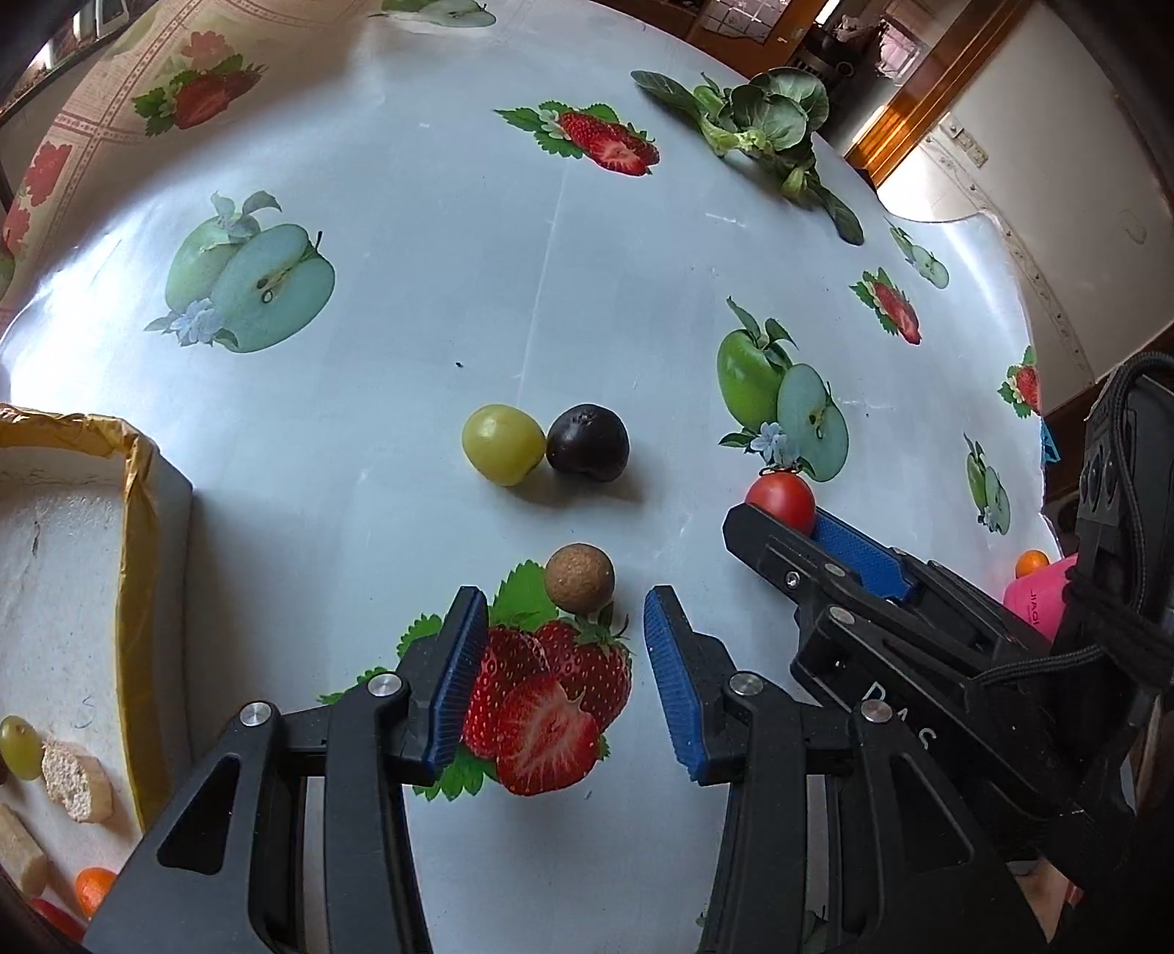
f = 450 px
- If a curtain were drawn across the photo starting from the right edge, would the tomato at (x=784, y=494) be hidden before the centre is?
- yes
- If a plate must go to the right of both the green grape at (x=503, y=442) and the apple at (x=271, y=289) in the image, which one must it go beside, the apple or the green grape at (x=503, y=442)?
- the green grape
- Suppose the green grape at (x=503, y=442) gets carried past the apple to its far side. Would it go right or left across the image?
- left
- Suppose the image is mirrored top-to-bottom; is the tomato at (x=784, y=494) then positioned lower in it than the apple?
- no
